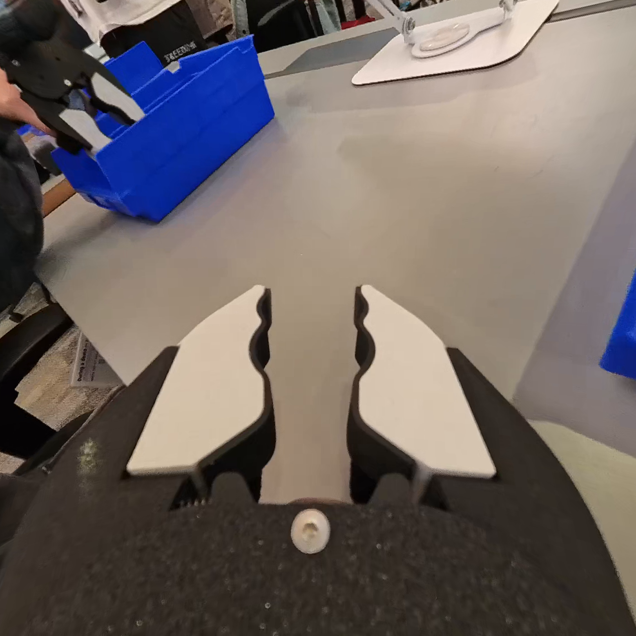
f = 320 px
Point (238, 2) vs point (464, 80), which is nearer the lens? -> point (464, 80)
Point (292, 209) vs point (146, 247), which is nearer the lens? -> point (292, 209)
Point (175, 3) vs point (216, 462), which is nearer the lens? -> point (216, 462)
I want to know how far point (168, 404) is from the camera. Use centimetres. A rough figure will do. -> approx. 7 cm
